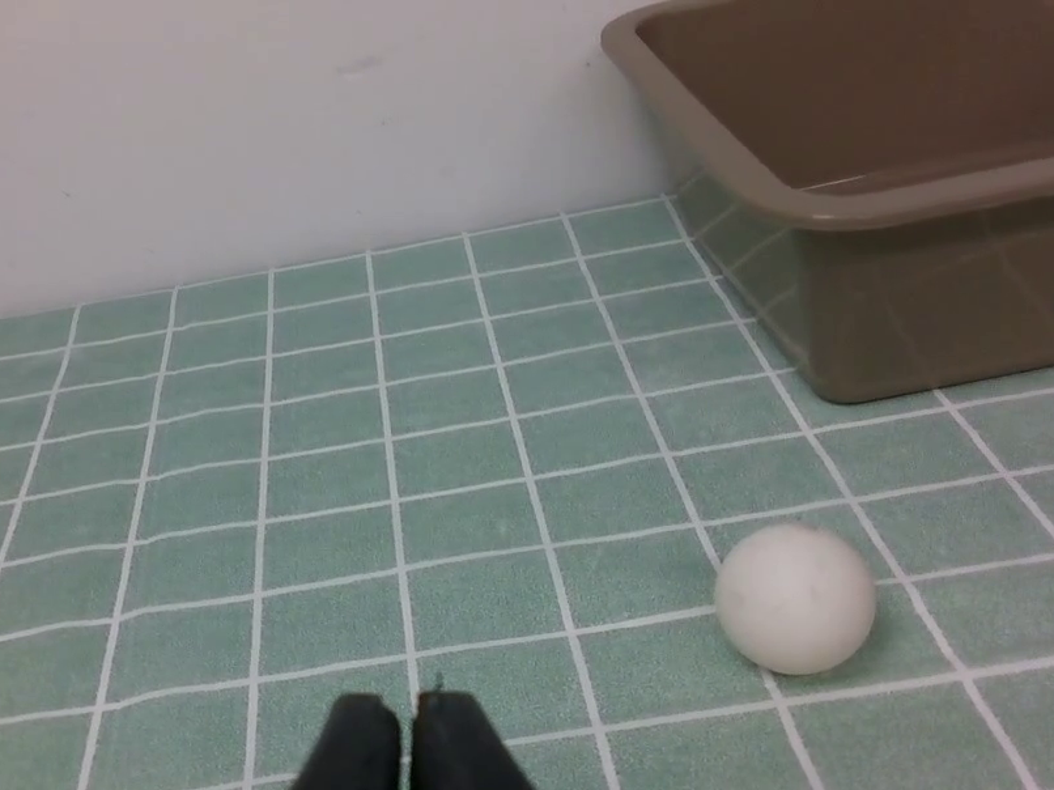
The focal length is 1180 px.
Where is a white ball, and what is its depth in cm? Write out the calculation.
Position in the image: (794, 580)
Edge pixels: (795, 523), (795, 674)
Size in pixels = 674 − 523 = 151 px
Actual size ≈ 3.9 cm
Distance = focal length × actual size ÷ size in pixels = 1180 × 3.9 ÷ 151 = 30.5 cm
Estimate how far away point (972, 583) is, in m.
0.332
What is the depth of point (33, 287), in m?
0.557
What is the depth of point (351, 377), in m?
0.472
